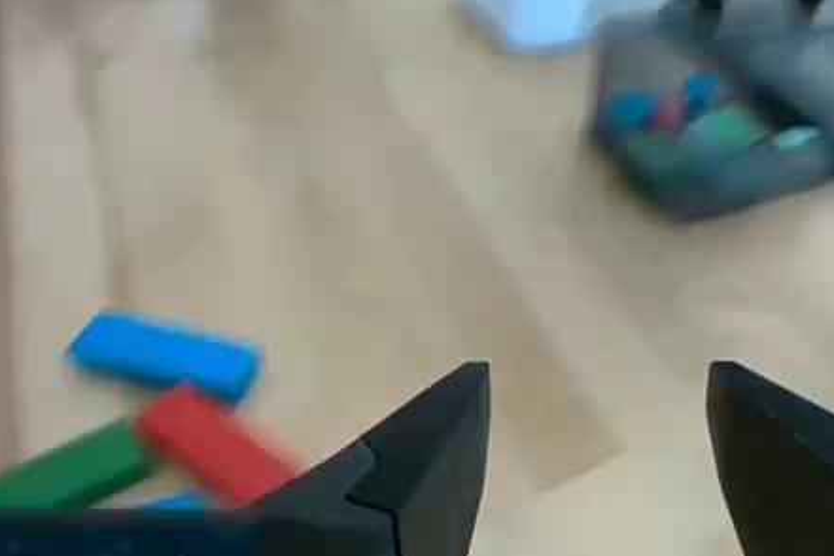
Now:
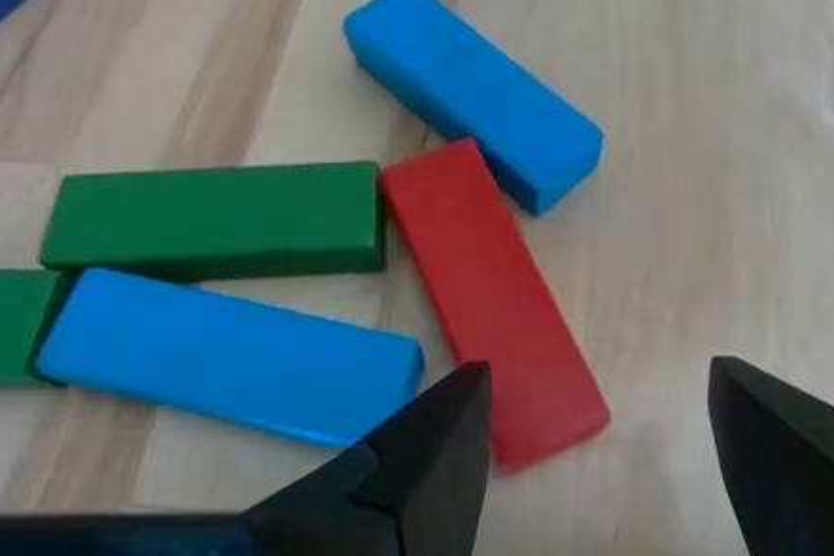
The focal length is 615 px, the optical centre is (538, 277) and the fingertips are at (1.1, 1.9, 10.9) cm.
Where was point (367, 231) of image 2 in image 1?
[142, 452]
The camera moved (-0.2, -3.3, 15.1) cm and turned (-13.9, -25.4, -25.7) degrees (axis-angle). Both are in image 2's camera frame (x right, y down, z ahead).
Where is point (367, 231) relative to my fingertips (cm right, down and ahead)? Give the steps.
Same point in image 1: (142, 452)
Lens distortion: too large to triangulate
Depth ≈ 13.9 cm
Right of the camera = (x − centre x) × depth / focal length = (367 − 538) × 13.9 / 615 = -3.9 cm
Down from the camera = (y − centre y) × depth / focal length = (231 − 277) × 13.9 / 615 = -1.0 cm
Offset = (right, down, depth) − fingertips = (-3.9, -1.0, 13.9) − (1.1, 1.9, 10.9) = (-5.0, -2.9, 3.0) cm
Between the fingers? no
